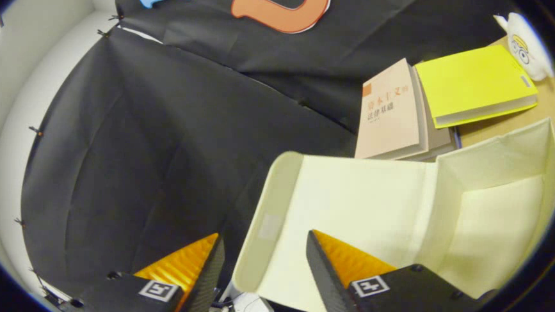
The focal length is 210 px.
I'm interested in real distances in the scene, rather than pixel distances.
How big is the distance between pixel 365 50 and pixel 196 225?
0.96 m

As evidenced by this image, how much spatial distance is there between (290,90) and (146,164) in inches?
26.15

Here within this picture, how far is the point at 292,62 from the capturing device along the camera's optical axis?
66.2cm

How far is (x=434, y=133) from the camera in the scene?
30.9 centimetres

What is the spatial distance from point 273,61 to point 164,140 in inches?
21.52

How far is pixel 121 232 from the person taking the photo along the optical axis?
1.975 ft

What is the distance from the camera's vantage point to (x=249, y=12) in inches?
19.63

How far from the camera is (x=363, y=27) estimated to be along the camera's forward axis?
43.6cm

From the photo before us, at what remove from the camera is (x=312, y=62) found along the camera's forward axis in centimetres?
63.8

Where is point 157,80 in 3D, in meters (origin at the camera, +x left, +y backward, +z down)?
(0.486, -0.685, -0.351)

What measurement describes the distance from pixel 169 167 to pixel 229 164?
23.9 cm

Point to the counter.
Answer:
(543,101)

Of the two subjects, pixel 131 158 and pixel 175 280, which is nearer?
pixel 175 280

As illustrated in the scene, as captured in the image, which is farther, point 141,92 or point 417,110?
point 141,92

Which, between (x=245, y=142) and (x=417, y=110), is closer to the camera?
(x=417, y=110)

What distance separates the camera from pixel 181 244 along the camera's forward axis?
72.9 cm

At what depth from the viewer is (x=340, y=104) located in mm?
770

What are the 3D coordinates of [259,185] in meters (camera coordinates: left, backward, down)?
(0.070, -0.814, 0.134)

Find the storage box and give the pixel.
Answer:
(488, 213)
